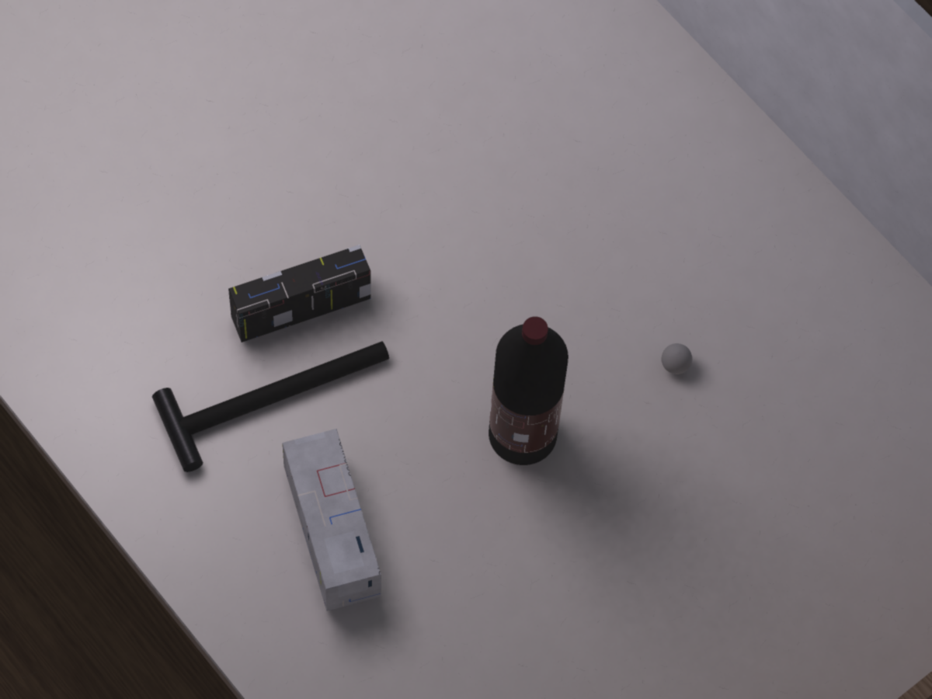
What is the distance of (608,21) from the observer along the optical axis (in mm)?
3999

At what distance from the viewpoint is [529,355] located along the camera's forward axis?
11.398ft

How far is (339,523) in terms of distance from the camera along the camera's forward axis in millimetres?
3590

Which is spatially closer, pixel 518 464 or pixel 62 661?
pixel 518 464

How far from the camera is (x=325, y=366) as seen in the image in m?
3.74

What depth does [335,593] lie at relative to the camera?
3575 millimetres

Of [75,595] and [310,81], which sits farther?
[75,595]

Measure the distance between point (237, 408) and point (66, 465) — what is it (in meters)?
0.23

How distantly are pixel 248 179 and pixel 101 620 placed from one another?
0.94 m

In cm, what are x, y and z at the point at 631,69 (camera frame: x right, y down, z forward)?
(22.4, -38.0, 396.8)

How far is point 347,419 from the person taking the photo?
3.73 metres

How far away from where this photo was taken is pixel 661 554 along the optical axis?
366.7 centimetres

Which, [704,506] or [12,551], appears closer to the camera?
[704,506]

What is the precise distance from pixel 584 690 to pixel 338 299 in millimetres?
603

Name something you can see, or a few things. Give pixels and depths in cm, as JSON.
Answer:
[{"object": "box", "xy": [332, 519], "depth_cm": 359.2}]

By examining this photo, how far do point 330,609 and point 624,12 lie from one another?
3.132 ft

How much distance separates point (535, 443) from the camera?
3.65 m

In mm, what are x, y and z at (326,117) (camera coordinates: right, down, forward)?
(-187, -311, 3922)
